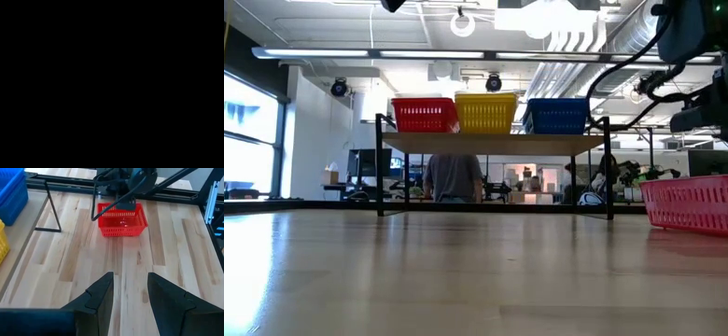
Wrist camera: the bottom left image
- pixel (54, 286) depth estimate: 15.9 inches.
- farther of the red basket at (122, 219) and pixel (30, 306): The red basket at (122, 219).
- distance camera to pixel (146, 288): 16.2 inches.
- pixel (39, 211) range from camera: 13.8 inches.
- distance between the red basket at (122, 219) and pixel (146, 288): 10.2 inches.
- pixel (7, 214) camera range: 11.5 inches.
